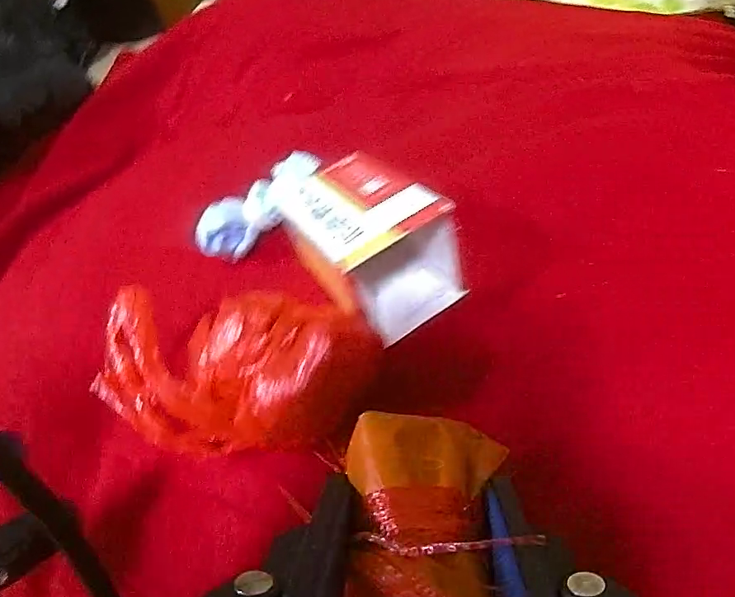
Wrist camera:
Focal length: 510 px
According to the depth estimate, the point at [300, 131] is 39.3 centimeters from the camera.
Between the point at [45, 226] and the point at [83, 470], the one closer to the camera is the point at [83, 470].
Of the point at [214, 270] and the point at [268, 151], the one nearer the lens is the point at [214, 270].
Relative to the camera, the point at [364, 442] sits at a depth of 11.4 centimeters.
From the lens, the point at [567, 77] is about 33.5 centimeters away.
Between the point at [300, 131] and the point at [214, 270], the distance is 15.3 centimeters.
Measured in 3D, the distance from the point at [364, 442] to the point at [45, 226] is 51.8 centimeters.
